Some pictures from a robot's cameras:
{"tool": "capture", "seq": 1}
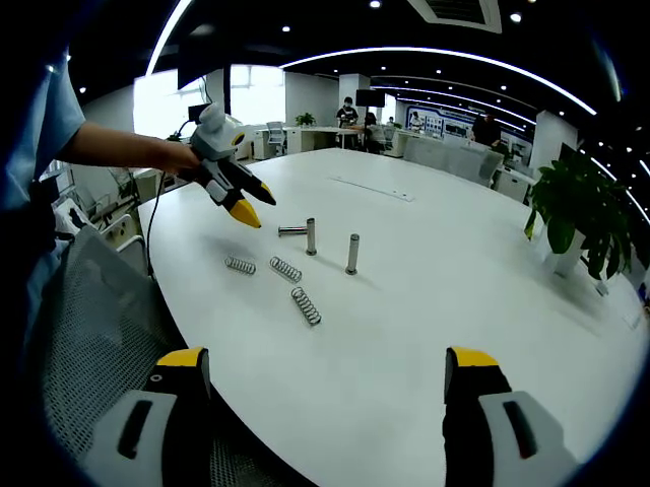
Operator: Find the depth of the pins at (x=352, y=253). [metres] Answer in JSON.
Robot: {"value_m": 0.282}
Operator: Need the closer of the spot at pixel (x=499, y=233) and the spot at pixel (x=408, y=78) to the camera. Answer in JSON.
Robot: {"value": "spot at pixel (x=499, y=233)"}
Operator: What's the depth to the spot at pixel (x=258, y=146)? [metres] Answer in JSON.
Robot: {"value_m": 4.222}
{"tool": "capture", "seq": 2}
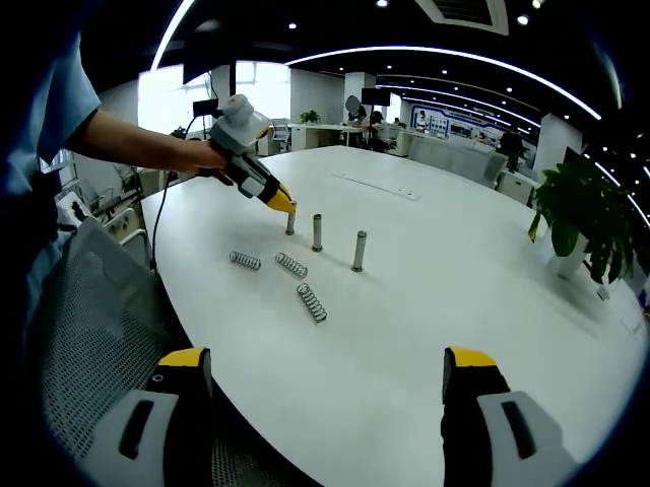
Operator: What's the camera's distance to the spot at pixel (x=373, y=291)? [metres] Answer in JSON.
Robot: {"value_m": 0.265}
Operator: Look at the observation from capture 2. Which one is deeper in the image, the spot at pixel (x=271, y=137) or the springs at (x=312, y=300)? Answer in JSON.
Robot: {"value": "spot at pixel (x=271, y=137)"}
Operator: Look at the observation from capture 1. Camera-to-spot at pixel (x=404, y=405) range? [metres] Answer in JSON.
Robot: {"value_m": 0.148}
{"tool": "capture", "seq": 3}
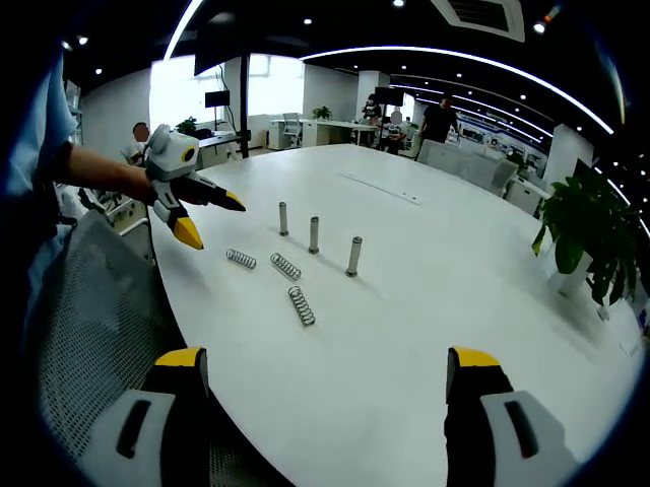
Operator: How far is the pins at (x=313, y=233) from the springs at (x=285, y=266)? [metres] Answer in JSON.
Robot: {"value_m": 0.062}
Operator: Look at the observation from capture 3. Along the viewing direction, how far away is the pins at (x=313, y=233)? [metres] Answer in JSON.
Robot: {"value_m": 0.312}
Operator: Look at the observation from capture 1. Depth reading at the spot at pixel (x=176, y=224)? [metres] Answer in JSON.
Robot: {"value_m": 0.418}
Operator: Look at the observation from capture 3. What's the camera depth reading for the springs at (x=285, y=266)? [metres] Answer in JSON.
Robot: {"value_m": 0.293}
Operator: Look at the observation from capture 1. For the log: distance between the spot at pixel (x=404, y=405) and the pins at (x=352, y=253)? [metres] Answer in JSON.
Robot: {"value_m": 0.195}
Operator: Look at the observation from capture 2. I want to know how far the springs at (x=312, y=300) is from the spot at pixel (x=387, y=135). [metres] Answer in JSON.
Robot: {"value_m": 4.161}
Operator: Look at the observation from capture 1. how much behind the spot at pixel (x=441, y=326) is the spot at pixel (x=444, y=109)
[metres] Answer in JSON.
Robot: {"value_m": 4.629}
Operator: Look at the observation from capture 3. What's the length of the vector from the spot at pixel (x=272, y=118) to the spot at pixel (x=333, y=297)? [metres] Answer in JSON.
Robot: {"value_m": 5.249}
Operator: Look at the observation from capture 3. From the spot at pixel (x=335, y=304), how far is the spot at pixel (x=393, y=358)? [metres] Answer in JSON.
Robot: {"value_m": 0.095}
